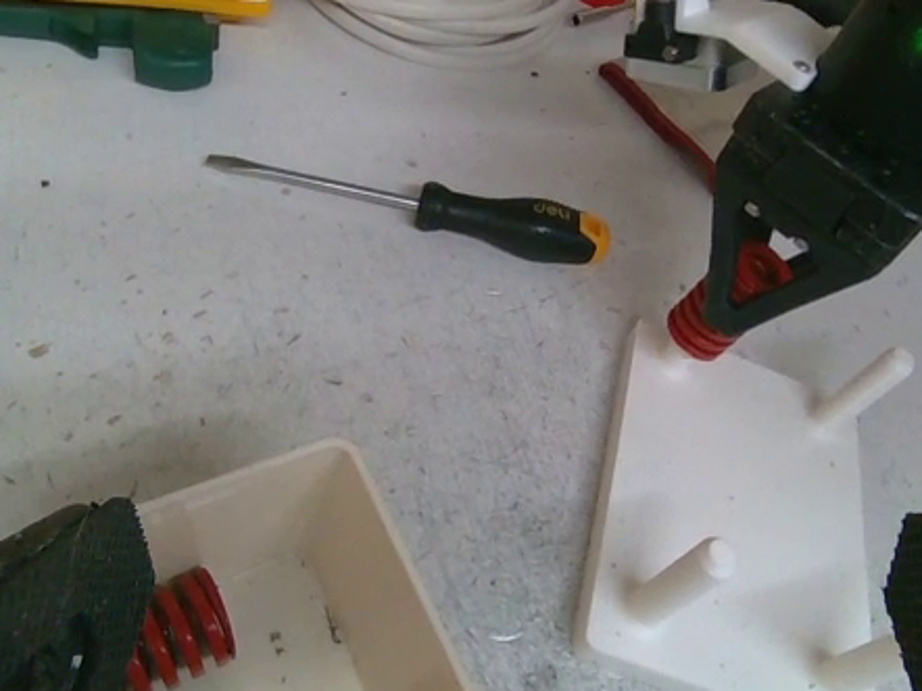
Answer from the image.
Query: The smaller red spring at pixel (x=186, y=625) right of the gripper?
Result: No.
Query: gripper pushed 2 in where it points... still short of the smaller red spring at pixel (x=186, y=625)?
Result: Yes.
